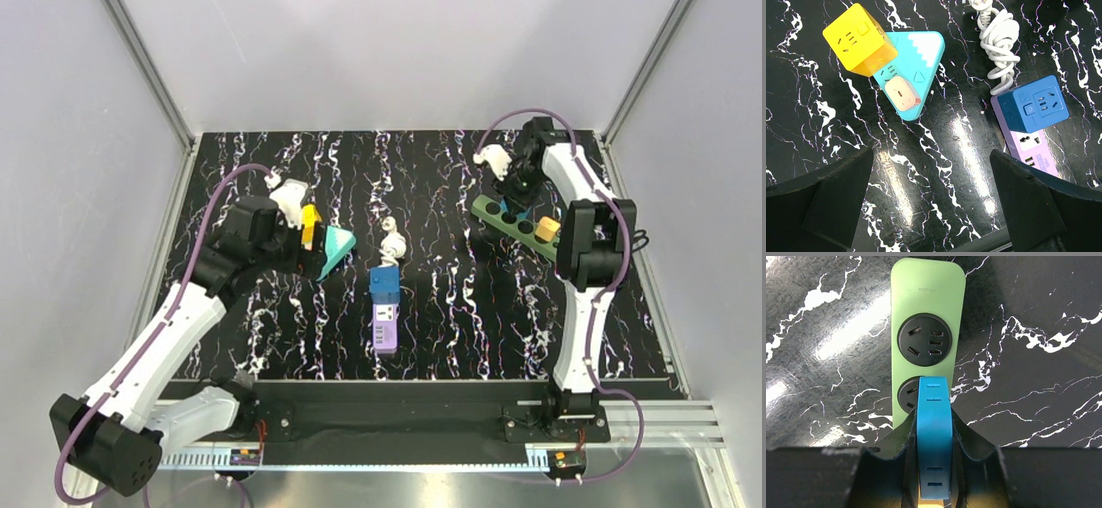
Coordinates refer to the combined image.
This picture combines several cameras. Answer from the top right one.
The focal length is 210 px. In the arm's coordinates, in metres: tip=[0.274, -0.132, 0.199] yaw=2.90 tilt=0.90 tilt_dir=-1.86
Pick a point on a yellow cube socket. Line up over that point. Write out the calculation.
Yellow cube socket: pixel (860, 39)
Going straight down, the gripper lands at: (924, 143)
Gap right in the picture ≈ -0.082 m
Gap up in the picture ≈ 0.126 m
Picture right, in the arm's axes = (cos(yaw), sin(yaw)) = (cos(2.90), sin(2.90)) = (-0.971, 0.239)
Picture up, in the arm's axes = (-sin(yaw), cos(yaw)) = (-0.239, -0.971)
Move = gap right * picture right + gap up * picture up = -0.082 * (-0.971, 0.239) + 0.126 * (-0.239, -0.971) = (0.050, -0.142) m
New position = tip + move = (0.274, -0.132) + (0.050, -0.142) = (0.324, -0.274) m
Distance to move = sqrt(0.050^2 + (-0.142)^2) = 0.151 m
Already lined up (within 0.02 m)? 0.151 >= 0.02, so no
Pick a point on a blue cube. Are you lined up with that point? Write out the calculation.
Blue cube: pixel (1034, 105)
Going straight down, the gripper lands at: (924, 143)
Gap right in the picture ≈ 0.131 m
Gap up in the picture ≈ 0.054 m
Picture right, in the arm's axes = (cos(yaw), sin(yaw)) = (cos(2.90), sin(2.90)) = (-0.971, 0.239)
Picture up, in the arm's axes = (-sin(yaw), cos(yaw)) = (-0.239, -0.971)
Move = gap right * picture right + gap up * picture up = 0.131 * (-0.971, 0.239) + 0.054 * (-0.239, -0.971) = (-0.140, -0.021) m
New position = tip + move = (0.274, -0.132) + (-0.140, -0.021) = (0.134, -0.153) m
Distance to move = sqrt((-0.140)^2 + (-0.021)^2) = 0.142 m
Lined up (within 0.02 m)? 0.142 >= 0.02, so no
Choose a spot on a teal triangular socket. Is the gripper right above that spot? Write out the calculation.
Teal triangular socket: pixel (918, 57)
Going straight down, the gripper lands at: (924, 143)
Gap right in the picture ≈ -0.013 m
Gap up in the picture ≈ 0.125 m
Picture right, in the arm's axes = (cos(yaw), sin(yaw)) = (cos(2.90), sin(2.90)) = (-0.971, 0.239)
Picture up, in the arm's axes = (-sin(yaw), cos(yaw)) = (-0.239, -0.971)
Move = gap right * picture right + gap up * picture up = -0.013 * (-0.971, 0.239) + 0.125 * (-0.239, -0.971) = (-0.017, -0.124) m
New position = tip + move = (0.274, -0.132) + (-0.017, -0.124) = (0.257, -0.256) m
Distance to move = sqrt((-0.017)^2 + (-0.124)^2) = 0.125 m
Lined up (within 0.02 m)? 0.125 >= 0.02, so no
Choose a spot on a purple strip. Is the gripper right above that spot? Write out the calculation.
Purple strip: pixel (1026, 147)
Going straight down, the gripper lands at: (924, 143)
Gap right in the picture ≈ 0.156 m
Gap up in the picture ≈ -0.002 m
Picture right, in the arm's axes = (cos(yaw), sin(yaw)) = (cos(2.90), sin(2.90)) = (-0.971, 0.239)
Picture up, in the arm's axes = (-sin(yaw), cos(yaw)) = (-0.239, -0.971)
Move = gap right * picture right + gap up * picture up = 0.156 * (-0.971, 0.239) + (-0.002) * (-0.239, -0.971) = (-0.151, 0.039) m
New position = tip + move = (0.274, -0.132) + (-0.151, 0.039) = (0.123, -0.093) m
Distance to move = sqrt((-0.151)^2 + 0.039^2) = 0.156 m
Lined up (within 0.02 m)? 0.156 >= 0.02, so no
